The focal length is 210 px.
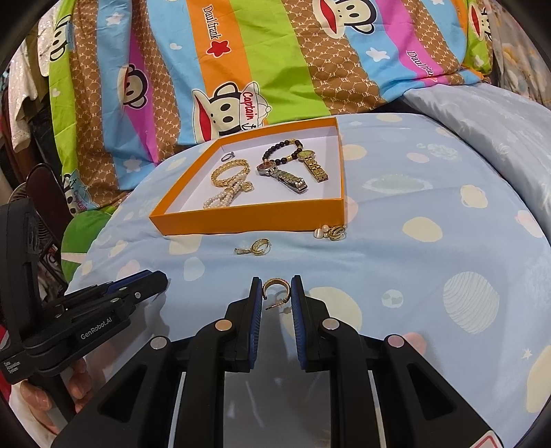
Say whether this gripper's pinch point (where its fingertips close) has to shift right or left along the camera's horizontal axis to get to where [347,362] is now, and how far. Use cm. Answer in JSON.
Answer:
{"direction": "right", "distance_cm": 2.1}

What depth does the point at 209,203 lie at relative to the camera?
0.231 m

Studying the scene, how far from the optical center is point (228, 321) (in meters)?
0.076

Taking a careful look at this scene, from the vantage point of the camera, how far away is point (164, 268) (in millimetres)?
195

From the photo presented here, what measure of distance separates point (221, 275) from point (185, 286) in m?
0.037

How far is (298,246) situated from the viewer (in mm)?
167

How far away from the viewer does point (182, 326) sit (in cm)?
14.3

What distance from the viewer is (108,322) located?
0.303 feet

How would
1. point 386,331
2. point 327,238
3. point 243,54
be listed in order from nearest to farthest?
point 386,331
point 327,238
point 243,54

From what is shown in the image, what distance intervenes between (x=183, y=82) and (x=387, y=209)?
601 millimetres

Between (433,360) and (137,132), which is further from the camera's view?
(137,132)

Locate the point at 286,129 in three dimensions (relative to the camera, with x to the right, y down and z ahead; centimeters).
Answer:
(1.4, -16.2, 31.1)

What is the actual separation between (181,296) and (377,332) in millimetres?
153

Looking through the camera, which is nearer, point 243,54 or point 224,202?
point 224,202

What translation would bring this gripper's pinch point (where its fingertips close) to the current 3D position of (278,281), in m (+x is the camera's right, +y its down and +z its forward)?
(0.000, -0.005, 0.003)

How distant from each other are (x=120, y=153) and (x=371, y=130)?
688 millimetres

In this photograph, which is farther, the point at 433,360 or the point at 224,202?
the point at 224,202

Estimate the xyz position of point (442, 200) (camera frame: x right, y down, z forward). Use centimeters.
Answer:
(15.5, -3.0, 15.4)

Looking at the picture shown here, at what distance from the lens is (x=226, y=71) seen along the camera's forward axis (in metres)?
0.441

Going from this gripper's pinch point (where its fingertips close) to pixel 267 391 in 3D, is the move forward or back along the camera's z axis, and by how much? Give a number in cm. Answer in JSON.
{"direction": "back", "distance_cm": 3.2}

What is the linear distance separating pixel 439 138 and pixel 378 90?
212mm

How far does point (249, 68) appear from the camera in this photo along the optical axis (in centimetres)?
43.7

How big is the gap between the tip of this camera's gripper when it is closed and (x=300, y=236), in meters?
0.058

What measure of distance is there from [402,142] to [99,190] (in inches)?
30.96

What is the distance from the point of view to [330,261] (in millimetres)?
150

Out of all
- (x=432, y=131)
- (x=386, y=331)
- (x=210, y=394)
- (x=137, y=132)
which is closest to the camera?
(x=210, y=394)

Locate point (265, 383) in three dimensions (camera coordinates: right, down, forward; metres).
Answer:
(-0.007, 0.088, 0.101)
